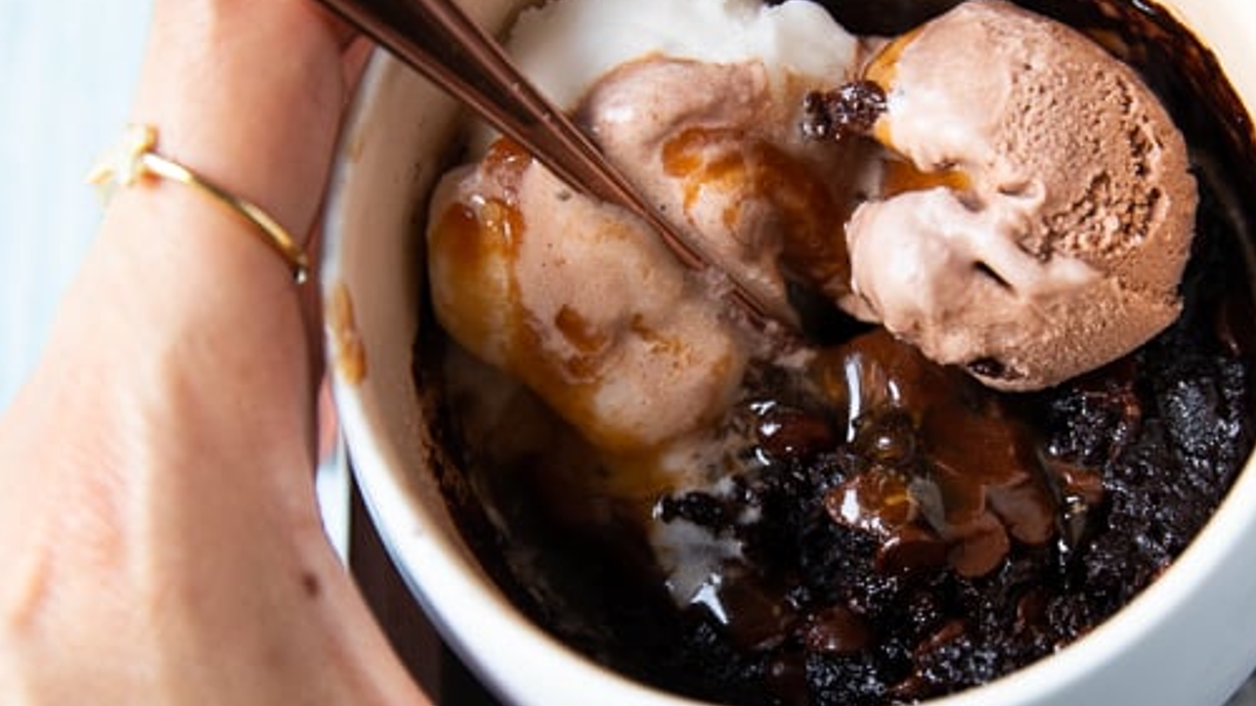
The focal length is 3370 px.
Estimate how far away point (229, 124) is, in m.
0.35
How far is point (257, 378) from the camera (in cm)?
34.0
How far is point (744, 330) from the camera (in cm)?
36.1
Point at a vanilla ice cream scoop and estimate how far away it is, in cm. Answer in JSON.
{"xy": [689, 162], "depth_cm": 35.5}
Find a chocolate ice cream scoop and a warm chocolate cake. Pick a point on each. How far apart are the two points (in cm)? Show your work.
Chocolate ice cream scoop: at (1018, 199), depth ≈ 35.2 cm
Warm chocolate cake: at (885, 435), depth ≈ 35.9 cm
Gap in the image plane ≈ 2.9 cm
Depth gap = 35.9 - 35.2 = 0.7 cm
Straight-line distance = sqrt(gap in the image plane^2 + depth gap^2) = sqrt(2.9^2 + 0.7^2) = 3.0 cm
